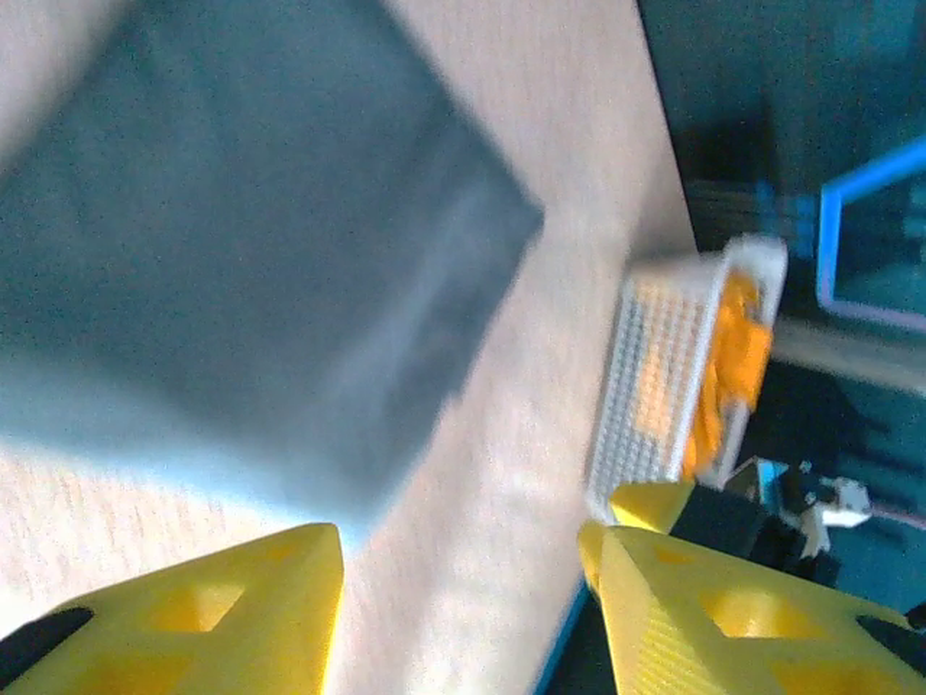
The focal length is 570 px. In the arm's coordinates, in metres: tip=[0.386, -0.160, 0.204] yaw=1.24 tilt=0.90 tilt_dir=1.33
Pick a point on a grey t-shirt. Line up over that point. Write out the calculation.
Grey t-shirt: pixel (248, 245)
Spot straight below the gripper: (88, 325)
Error right in the picture: about 0.063 m
Error up in the picture: about 0.016 m
Picture right, in the arm's axes = (cos(yaw), sin(yaw)) = (cos(1.24), sin(1.24)) = (0.325, 0.946)
Picture up, in the arm's axes = (-sin(yaw), cos(yaw)) = (-0.946, 0.325)
Move = error right * picture right + error up * picture up = 0.063 * (0.325, 0.946) + 0.016 * (-0.946, 0.325) = (0.005, 0.065) m
Target = tip + move = (0.386, -0.160) + (0.005, 0.065) = (0.391, -0.095) m
Length of the move = sqrt(0.005^2 + 0.065^2) = 0.065 m
Lined up before moving (within 0.02 m)? 0.065 >= 0.02, so no
